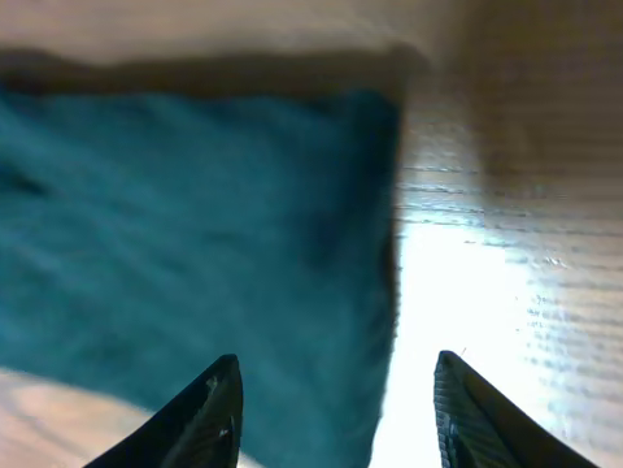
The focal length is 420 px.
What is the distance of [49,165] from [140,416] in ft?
0.424

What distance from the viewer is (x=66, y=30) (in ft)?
0.504

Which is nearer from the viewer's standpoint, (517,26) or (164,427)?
(164,427)

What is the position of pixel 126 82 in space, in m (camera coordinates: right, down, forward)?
(-0.065, -0.054, 0.152)

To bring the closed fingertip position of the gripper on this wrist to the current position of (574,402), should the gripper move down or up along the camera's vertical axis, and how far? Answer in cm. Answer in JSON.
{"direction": "down", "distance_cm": 2.0}

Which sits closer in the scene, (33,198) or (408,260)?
(408,260)

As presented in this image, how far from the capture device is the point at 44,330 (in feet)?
0.675

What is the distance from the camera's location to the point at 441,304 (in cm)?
13.6

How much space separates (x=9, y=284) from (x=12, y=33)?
0.107 meters

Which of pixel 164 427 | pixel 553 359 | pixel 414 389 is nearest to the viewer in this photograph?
pixel 164 427

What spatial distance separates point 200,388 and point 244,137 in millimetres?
81

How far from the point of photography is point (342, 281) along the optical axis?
14.2cm

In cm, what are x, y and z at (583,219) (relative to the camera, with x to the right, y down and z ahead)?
(7.5, -0.4, 11.2)

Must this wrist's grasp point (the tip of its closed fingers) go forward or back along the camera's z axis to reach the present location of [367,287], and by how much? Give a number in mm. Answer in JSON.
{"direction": "forward", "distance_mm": 46}

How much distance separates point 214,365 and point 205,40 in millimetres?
102

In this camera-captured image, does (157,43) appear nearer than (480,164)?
No

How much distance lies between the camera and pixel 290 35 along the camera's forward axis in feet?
0.410

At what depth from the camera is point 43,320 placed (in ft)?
0.667

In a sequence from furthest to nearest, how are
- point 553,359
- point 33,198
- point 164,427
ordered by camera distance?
1. point 33,198
2. point 553,359
3. point 164,427

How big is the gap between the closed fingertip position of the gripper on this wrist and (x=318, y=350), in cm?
6.0

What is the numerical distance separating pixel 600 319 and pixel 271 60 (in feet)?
0.411

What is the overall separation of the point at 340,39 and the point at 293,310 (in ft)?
0.296

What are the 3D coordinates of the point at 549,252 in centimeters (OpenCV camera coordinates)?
(6.9, 0.5, 11.8)

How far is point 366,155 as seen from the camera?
4.90 inches

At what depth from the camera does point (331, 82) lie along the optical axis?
0.410 feet

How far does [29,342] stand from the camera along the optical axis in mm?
212

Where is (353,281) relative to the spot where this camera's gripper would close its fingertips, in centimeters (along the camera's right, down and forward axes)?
(0.9, -1.9, 4.6)
